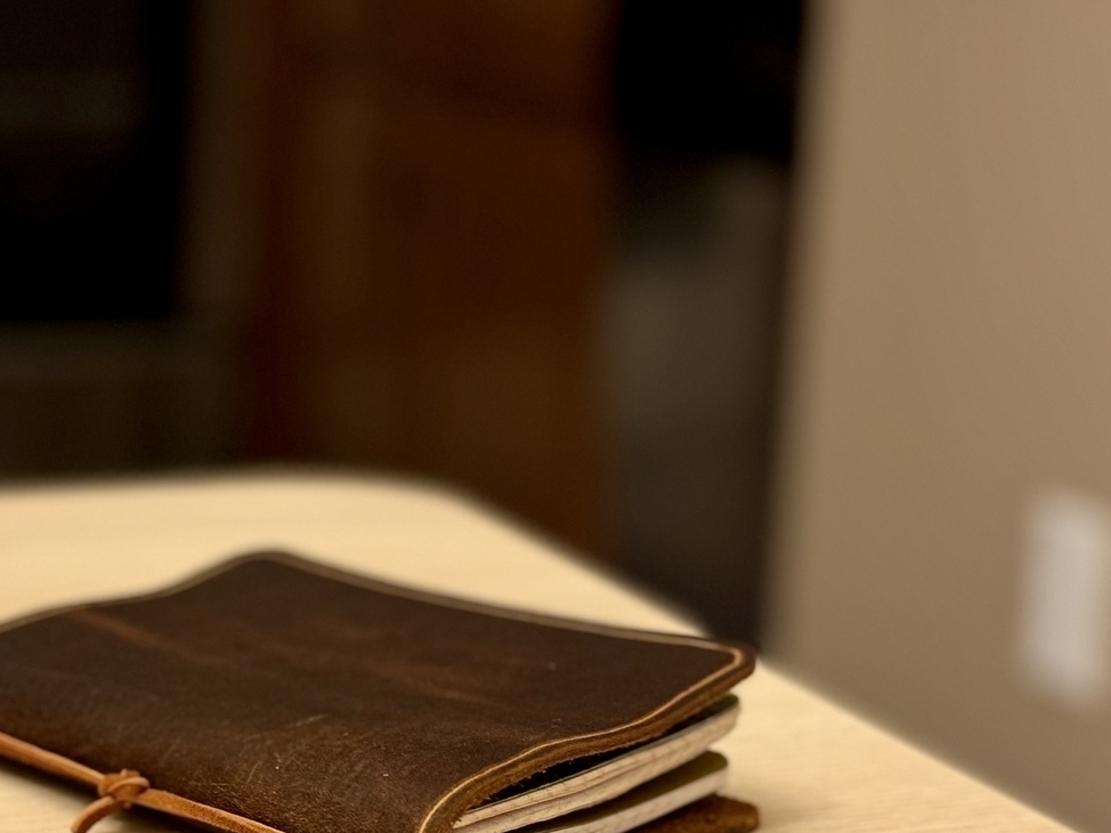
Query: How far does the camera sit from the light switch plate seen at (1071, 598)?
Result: About 1665 millimeters
